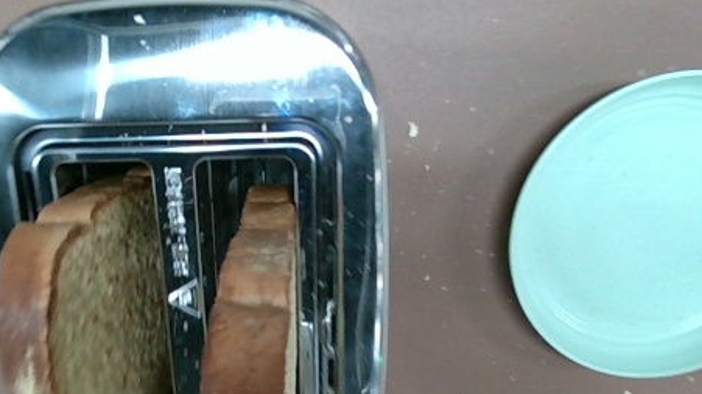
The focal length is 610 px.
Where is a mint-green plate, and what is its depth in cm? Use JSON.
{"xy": [645, 248], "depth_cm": 39.9}
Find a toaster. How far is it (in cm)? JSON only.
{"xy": [218, 91], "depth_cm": 20.6}
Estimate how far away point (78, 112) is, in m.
0.21
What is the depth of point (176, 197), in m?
0.22
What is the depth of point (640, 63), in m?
0.37
